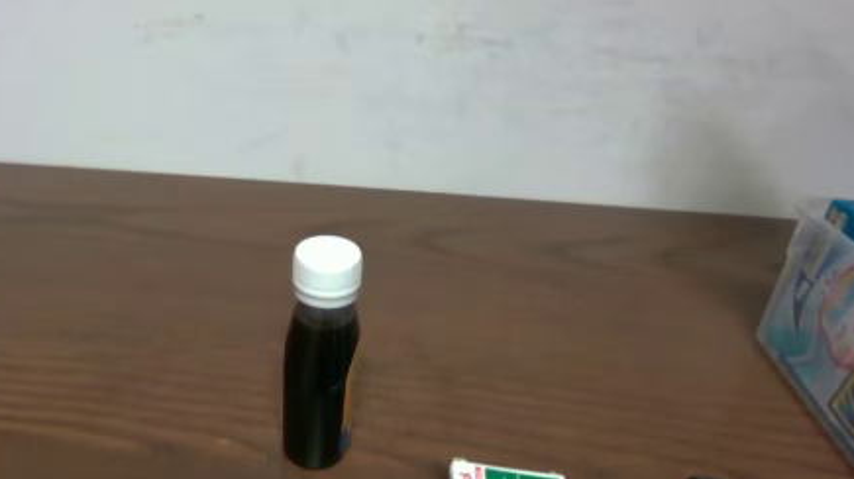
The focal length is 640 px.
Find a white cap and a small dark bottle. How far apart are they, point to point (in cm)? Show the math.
White cap: pixel (326, 254), depth ≈ 27.2 cm
Small dark bottle: pixel (322, 338), depth ≈ 28.1 cm
Offset in the image plane ≈ 3.7 cm
Depth offset = 28.1 − 27.2 = 0.9 cm
Straight-line distance = √(offset in the image plane² + depth offset²) = √(3.7² + 0.9²) = 3.8 cm
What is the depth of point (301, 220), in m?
0.557
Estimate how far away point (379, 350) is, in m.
0.407
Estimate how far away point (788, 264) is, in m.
0.410
